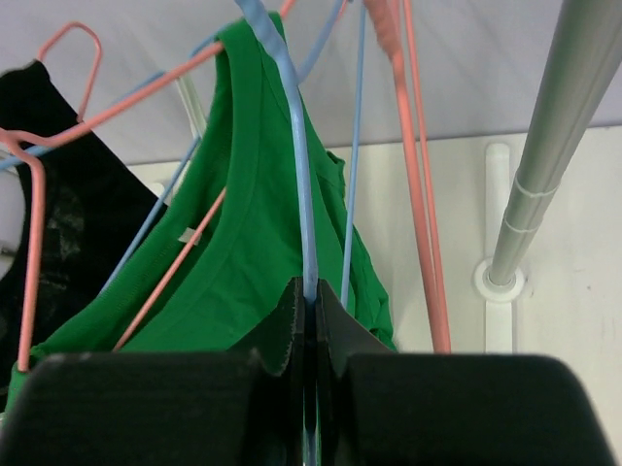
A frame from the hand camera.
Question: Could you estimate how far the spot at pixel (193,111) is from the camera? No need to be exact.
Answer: Approx. 0.29 meters

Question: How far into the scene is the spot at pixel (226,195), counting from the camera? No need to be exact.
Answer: Approx. 0.25 meters

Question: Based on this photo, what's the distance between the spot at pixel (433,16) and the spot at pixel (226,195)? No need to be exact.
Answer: Approx. 0.27 meters

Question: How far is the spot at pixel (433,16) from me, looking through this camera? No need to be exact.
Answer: Approx. 0.36 meters

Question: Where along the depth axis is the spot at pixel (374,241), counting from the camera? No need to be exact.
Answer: Approx. 0.54 meters

